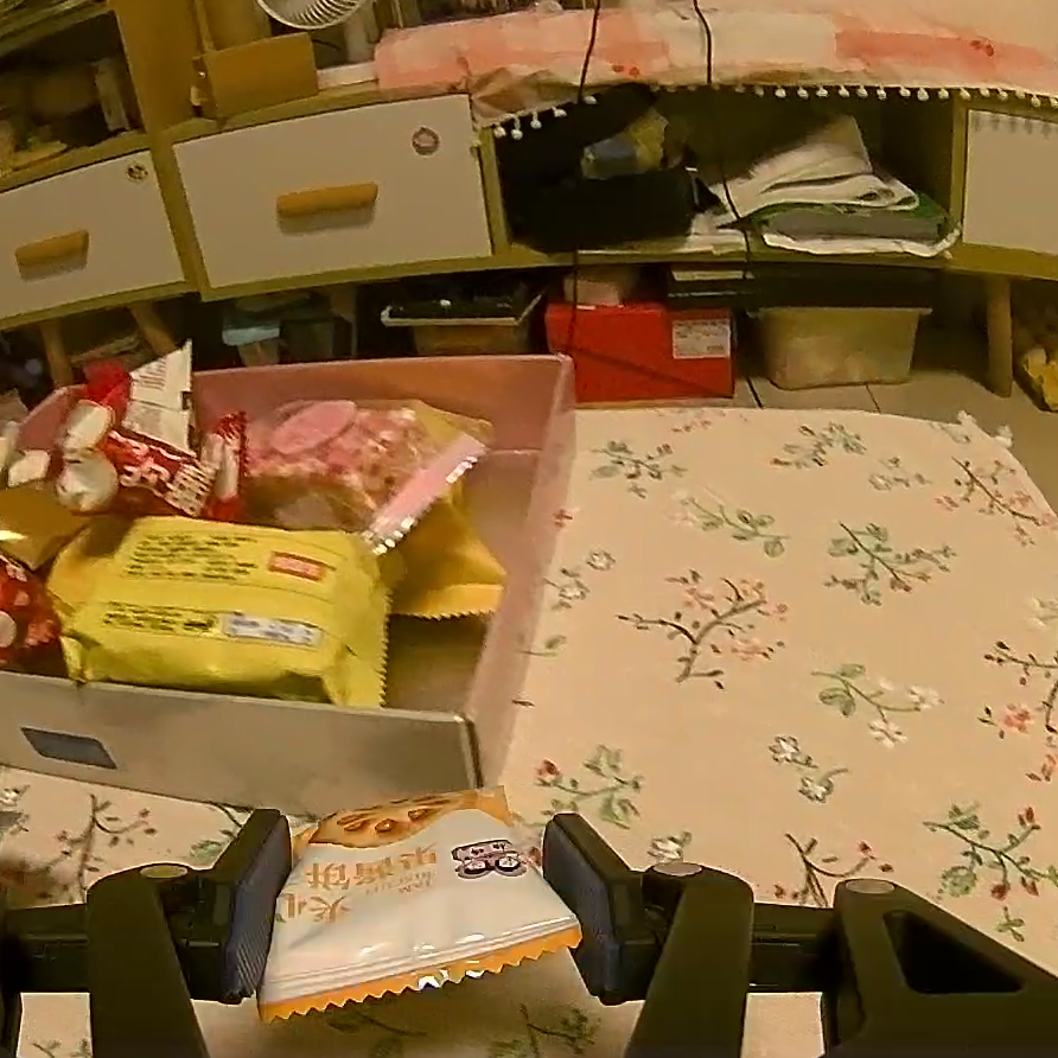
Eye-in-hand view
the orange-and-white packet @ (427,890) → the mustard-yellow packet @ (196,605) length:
12.3 centimetres
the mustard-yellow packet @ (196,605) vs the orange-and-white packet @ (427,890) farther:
The mustard-yellow packet
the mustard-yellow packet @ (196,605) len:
8.1 centimetres
